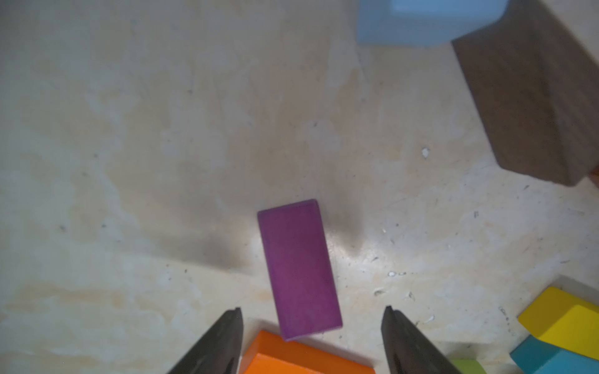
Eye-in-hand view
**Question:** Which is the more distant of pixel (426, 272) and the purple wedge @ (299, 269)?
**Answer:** pixel (426, 272)

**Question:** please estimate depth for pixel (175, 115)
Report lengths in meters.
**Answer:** 0.080 meters

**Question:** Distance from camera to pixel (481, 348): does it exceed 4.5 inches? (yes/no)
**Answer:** yes

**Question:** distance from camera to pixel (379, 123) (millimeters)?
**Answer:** 87 millimeters

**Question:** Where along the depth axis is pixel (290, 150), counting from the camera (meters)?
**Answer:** 0.088 meters

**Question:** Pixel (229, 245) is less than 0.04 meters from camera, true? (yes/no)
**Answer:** no

